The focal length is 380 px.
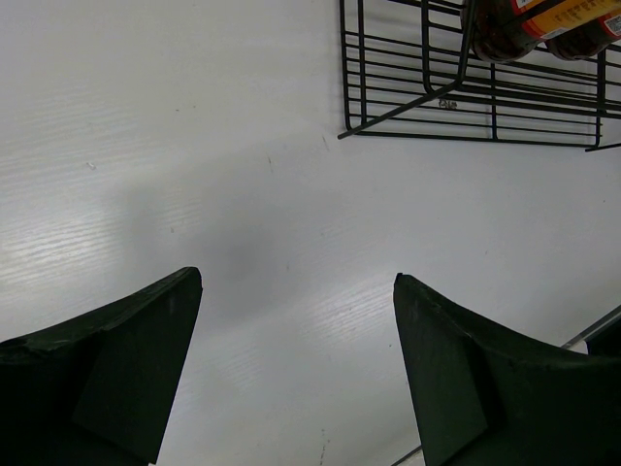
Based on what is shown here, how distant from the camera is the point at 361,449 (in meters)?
0.429

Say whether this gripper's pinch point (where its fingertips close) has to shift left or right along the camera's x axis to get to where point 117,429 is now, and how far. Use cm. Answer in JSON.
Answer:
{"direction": "left", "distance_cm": 3.9}

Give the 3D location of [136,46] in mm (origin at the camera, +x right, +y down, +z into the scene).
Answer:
(-147, -160, 318)

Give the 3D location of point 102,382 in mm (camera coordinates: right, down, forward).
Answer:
(-45, 32, 81)

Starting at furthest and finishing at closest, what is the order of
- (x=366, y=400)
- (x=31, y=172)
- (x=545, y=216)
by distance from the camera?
(x=545, y=216)
(x=366, y=400)
(x=31, y=172)

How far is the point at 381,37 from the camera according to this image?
412mm

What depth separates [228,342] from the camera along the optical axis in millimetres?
362

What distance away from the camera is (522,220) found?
518 millimetres

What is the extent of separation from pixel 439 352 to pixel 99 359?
0.079 m

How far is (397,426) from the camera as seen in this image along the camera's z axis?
44.9 centimetres

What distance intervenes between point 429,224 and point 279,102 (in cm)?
22.3

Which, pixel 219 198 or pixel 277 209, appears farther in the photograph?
pixel 277 209

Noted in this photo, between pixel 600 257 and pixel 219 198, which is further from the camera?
pixel 600 257

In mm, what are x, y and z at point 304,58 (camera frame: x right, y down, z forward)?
(-6, -178, 379)

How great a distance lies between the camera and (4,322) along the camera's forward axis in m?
0.290

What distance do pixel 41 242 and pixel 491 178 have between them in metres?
0.493

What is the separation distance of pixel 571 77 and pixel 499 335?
615mm

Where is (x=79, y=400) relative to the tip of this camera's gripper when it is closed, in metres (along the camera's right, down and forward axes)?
(-0.039, 0.015, -0.077)

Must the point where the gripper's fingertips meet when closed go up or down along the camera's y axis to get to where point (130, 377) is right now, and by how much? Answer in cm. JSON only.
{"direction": "down", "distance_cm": 1.8}

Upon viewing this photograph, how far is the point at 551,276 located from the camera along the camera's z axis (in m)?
0.549

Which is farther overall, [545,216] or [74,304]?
[545,216]

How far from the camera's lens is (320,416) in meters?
0.406

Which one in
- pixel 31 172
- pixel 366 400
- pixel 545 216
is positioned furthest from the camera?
pixel 545 216

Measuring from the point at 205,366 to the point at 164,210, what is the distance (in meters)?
0.149

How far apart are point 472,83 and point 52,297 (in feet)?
1.637

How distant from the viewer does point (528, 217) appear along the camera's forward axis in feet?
1.712

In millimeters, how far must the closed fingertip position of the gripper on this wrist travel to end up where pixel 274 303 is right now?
237
